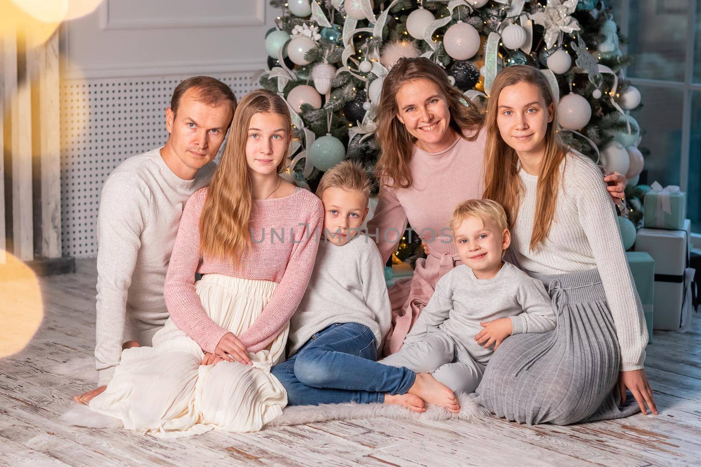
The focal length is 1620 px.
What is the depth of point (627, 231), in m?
4.519
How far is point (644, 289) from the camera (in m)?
4.459
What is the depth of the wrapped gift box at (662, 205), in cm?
476.2
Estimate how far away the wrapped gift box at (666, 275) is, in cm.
464.8
